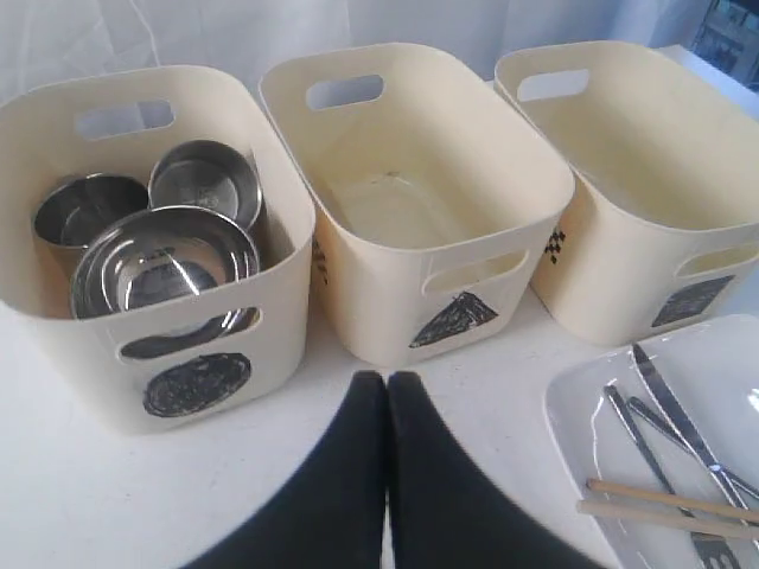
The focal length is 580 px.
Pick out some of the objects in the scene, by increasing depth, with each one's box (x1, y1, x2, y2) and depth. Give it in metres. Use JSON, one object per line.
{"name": "wooden chopstick", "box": [576, 500, 759, 541], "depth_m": 0.359}
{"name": "wooden chopstick", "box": [586, 479, 759, 523], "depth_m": 0.374}
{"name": "stainless steel bowl", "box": [70, 205, 260, 359], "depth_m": 0.406}
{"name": "metal knife", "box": [632, 344, 748, 510], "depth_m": 0.434}
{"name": "cream plastic bin", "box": [0, 66, 315, 431], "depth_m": 0.451}
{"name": "white plastic tray", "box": [546, 315, 759, 569], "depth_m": 0.458}
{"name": "stainless steel cup", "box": [33, 173, 148, 277], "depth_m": 0.462}
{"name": "stainless steel bowl", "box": [148, 140, 263, 234], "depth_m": 0.470}
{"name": "cream plastic bin", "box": [496, 41, 759, 345], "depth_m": 0.567}
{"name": "cream plastic bin", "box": [261, 44, 574, 366], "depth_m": 0.587}

